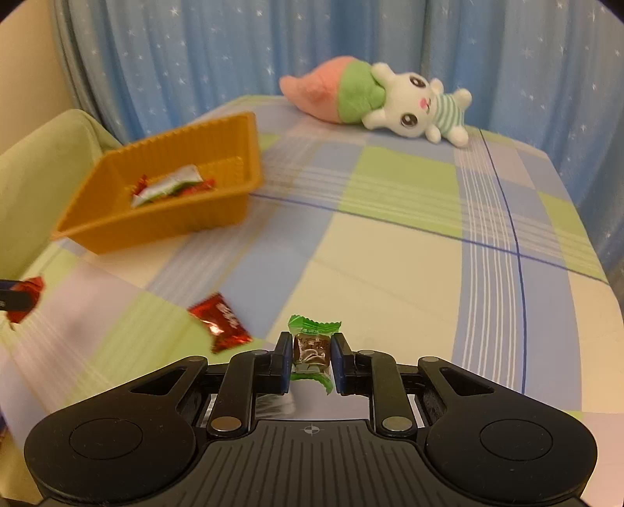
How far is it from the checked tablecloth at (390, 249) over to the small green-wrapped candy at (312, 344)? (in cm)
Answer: That's roughly 18.2 cm.
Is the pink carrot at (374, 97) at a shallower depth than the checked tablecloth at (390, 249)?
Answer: no
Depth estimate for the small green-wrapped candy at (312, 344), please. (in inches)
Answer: I'd estimate 5.2 in.
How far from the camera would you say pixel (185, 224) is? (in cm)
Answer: Pixel (185, 224) sits about 30.2 cm away.
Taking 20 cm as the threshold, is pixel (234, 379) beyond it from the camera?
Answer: no
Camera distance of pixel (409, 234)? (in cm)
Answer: Its depth is about 30.0 cm.
